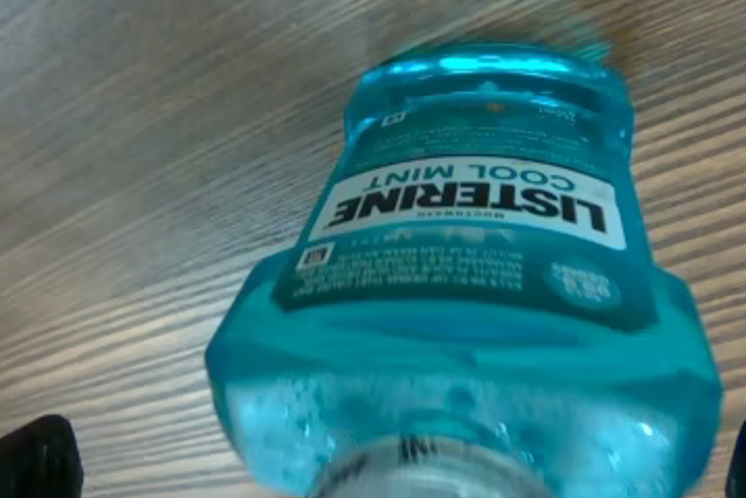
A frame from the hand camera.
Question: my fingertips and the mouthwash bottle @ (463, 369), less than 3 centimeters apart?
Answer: Yes

